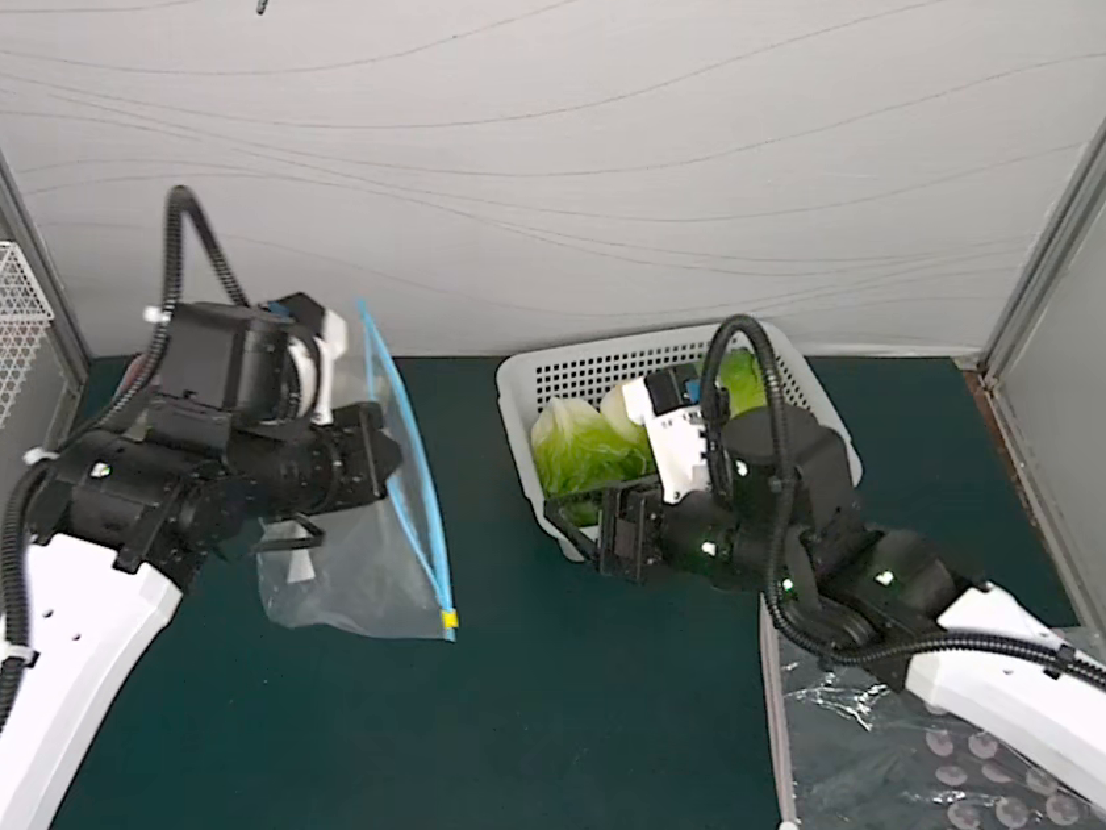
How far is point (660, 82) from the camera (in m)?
0.982
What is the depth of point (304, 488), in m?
0.596
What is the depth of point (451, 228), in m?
1.117
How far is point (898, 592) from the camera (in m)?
0.544
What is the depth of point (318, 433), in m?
0.625
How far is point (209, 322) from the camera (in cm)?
51.3
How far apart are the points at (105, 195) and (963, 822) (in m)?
1.072
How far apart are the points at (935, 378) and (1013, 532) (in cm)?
23.4
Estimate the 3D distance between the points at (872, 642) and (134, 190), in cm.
89.7
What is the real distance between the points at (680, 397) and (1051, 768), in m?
0.301
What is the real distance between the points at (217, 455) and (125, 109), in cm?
63.0
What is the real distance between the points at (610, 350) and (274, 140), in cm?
43.6
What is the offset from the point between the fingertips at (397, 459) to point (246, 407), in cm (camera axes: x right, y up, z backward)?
-6.4, 3.0, 18.6
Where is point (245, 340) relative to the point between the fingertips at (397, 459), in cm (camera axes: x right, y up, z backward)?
-6.2, 6.7, 19.5
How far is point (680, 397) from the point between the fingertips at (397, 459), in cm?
21.6
